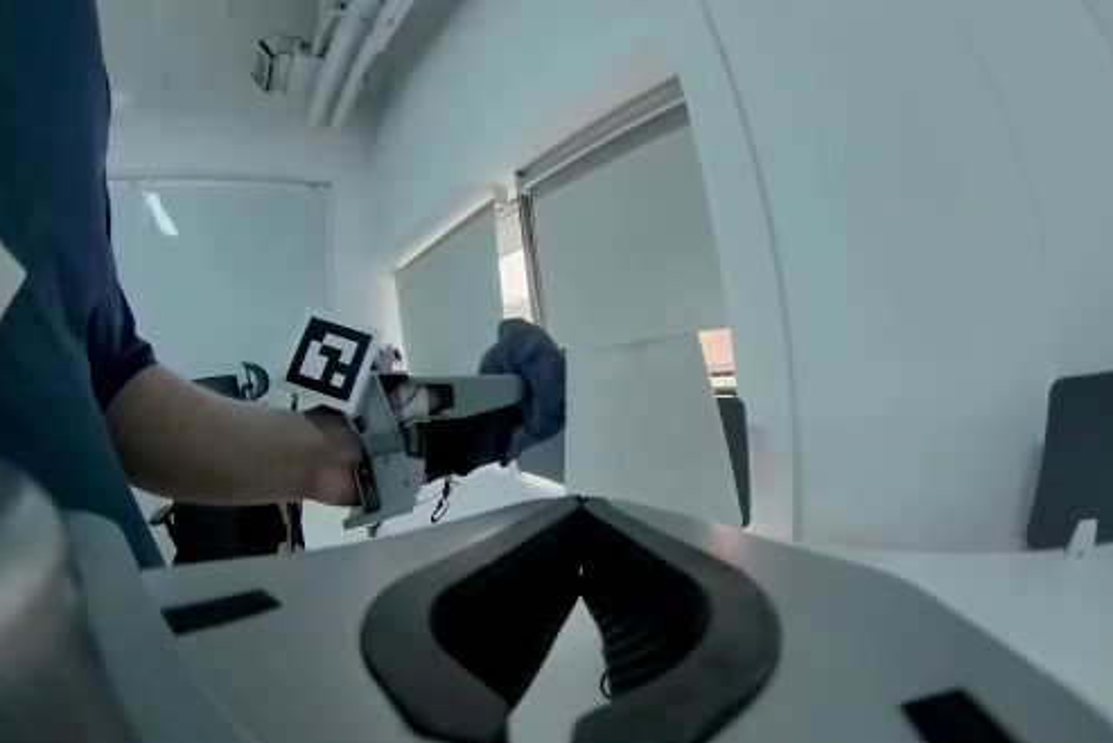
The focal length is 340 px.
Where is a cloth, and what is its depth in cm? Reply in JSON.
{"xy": [536, 380], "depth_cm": 29.7}
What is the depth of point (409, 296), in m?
1.934
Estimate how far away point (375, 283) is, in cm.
203.1
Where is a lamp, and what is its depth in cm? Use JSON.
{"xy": [651, 427], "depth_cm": 24.6}
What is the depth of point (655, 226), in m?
0.866
